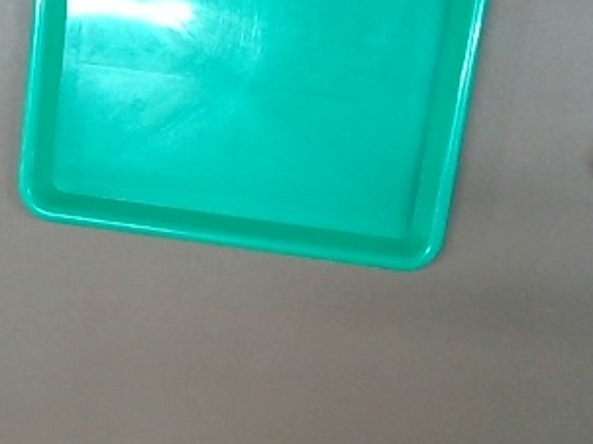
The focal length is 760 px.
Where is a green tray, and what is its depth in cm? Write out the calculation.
Position in the image: (250, 77)
Endpoints: (31, 52), (465, 108)
Size in the image = √((465 - 31)² + (108 - 52)²) = 438 px
True size ≈ 33.6 cm
Distance = focal length × true size / size in the image = 760 × 33.6 / 438 = 58.3 cm
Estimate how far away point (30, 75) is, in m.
0.594
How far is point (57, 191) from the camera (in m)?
0.625
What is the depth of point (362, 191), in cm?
61.6
